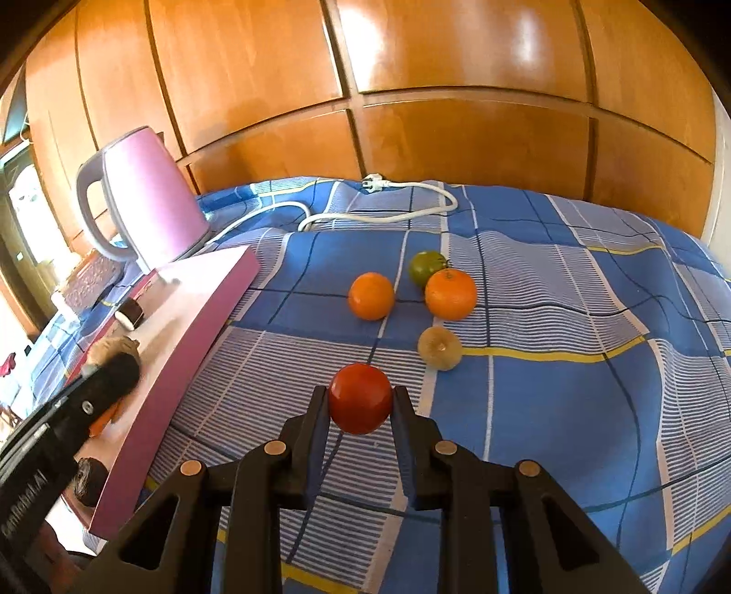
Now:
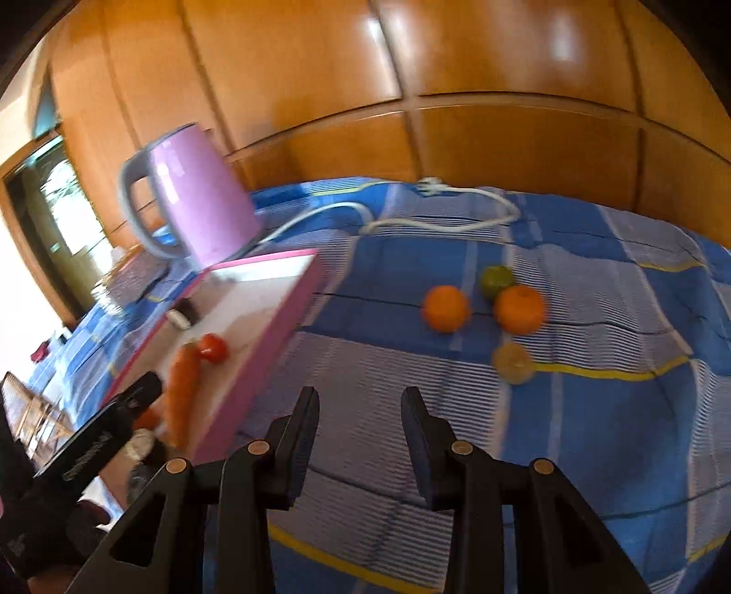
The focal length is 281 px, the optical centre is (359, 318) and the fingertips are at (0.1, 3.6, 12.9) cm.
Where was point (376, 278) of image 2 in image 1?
[307, 271]
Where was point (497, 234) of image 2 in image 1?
[435, 224]
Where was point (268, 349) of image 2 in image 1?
[196, 344]
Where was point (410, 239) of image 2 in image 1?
[345, 232]
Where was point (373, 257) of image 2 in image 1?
[306, 251]
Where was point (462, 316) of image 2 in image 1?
[390, 304]
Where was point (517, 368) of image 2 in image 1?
[440, 352]
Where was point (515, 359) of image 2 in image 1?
[437, 342]
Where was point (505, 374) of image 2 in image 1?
[429, 359]
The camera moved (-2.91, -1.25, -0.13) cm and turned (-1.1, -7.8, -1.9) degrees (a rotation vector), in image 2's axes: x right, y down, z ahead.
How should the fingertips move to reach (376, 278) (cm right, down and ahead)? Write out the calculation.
Same point in image 1: (307, 271)
Lens distortion: small
Without the rotation = (307, 271) rotated by (1.1, 7.8, 1.9) degrees = (347, 265)
Parallax in x = 347 - 376 = -29 px
Pixels from centre = 347 - 359 = -12 px
Depth = (focal length × move right - pixels from centre × move ahead) / parallax = (281 × (-2.91) - (-12) × (-0.13)) / (-29) = (-817.71 - 1.56) / (-29) = -819.27 / (-29) = 28.3 cm
Right of the camera = (x - centre x) × depth / focal length = (376 - 359) × 28.3 / 281 = 1.7 cm
Down from the camera = (y - centre y) × depth / focal length = (278 - 318) × 28.3 / 281 = -4.0 cm
From the fingertips = (right, down, depth) - fingertips = (1.7, -4.0, 28.3) - (0.1, 3.6, 12.9) = (1.6, -7.6, 15.4) cm
If I closed now, would that point be between the fingertips? no
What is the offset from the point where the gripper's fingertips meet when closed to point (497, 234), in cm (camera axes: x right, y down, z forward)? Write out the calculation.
Same point in image 1: (435, 224)
Lens distortion: too large to triangulate
Depth by eye ≈ 28.7 cm
Right of the camera ≈ 16.0 cm
Down from the camera ≈ -9.7 cm
From the fingertips = (right, down, depth) - fingertips = (16.0, -9.7, 28.7) - (0.1, 3.6, 12.9) = (15.9, -13.3, 15.8) cm
If I closed now, would that point be between the fingertips? no
